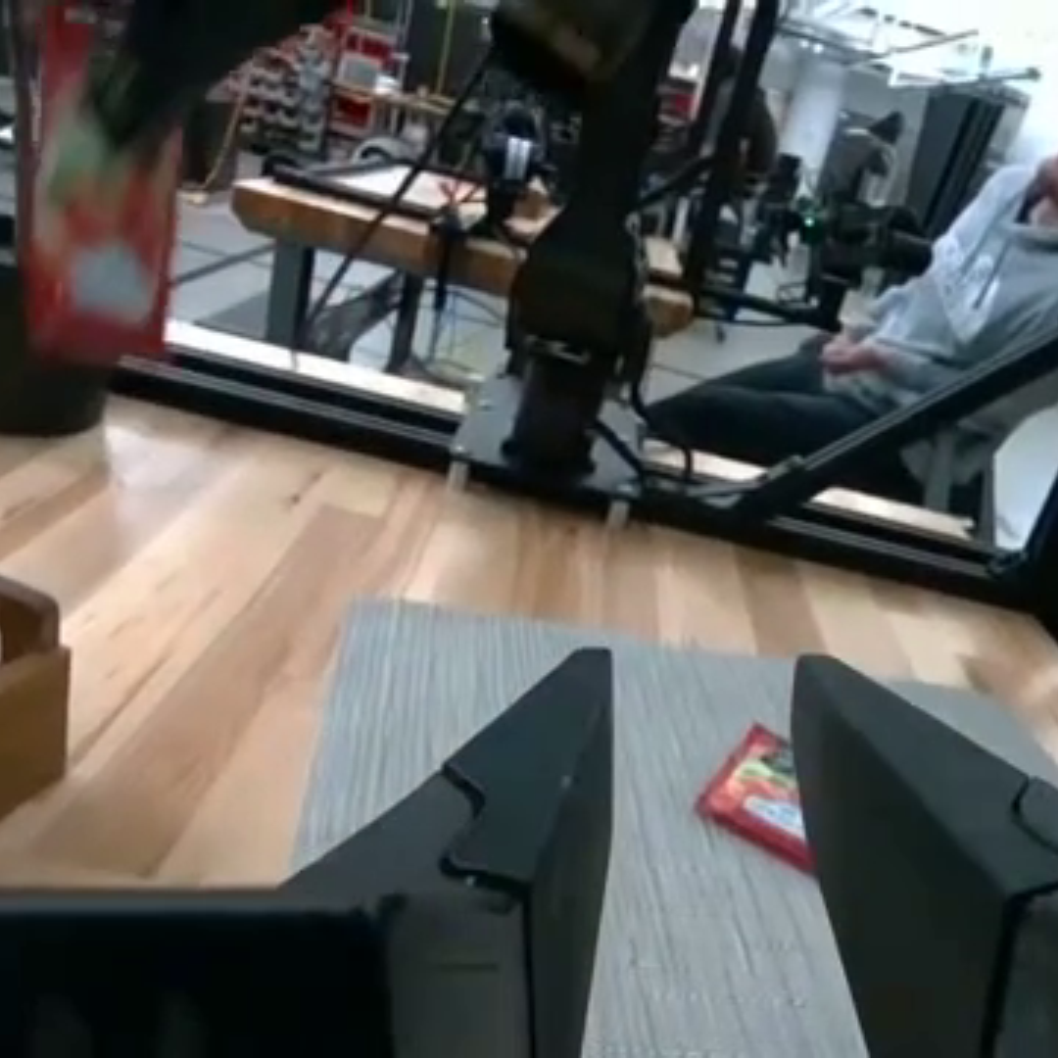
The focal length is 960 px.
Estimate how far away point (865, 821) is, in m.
0.08
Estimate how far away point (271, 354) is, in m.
0.73
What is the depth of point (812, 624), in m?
0.57
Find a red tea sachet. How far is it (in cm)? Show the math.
Location: (104, 204)
Edges: (33, 180), (177, 180)
Size in pixels = 177 - 33 = 144 px
Real size ≈ 3.4 cm
Depth = focal length × real size / size in pixels = 960 × 3.4 / 144 = 22.7 cm
